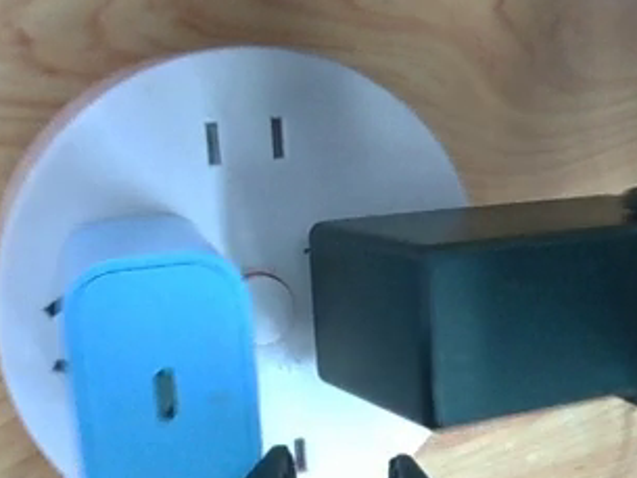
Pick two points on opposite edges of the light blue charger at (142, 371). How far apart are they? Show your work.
True span ≈ 2.7 cm
Endpoints: (69, 381), (254, 358)
Apparent span = √((254 - 69)² + (381 - 358)²) = 186 px
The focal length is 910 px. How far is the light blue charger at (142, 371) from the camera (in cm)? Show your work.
Distance = focal length × true span / apparent span = 910 × 2.7 / 186 = 13.2 cm
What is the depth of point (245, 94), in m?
0.170
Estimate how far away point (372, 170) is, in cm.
18.3
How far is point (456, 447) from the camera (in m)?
0.244
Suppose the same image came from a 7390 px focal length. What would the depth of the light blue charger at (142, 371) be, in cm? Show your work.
Distance = focal length × true span / apparent span = 7390 × 2.7 / 186 = 107.3 cm
